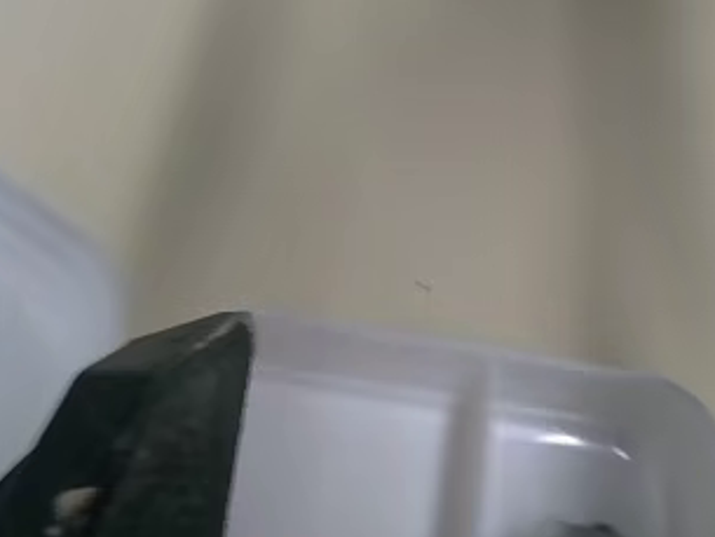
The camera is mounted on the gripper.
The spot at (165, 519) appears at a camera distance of 3.0 inches.
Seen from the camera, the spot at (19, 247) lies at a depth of 6.4 inches.
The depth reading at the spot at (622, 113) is 7.6 inches.
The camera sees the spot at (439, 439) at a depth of 5.8 inches.
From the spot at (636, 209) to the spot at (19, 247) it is 4.4 inches.
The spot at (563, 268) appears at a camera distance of 6.6 inches.
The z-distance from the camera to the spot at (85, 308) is 6.2 inches.
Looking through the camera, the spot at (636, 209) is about 7.0 inches away.
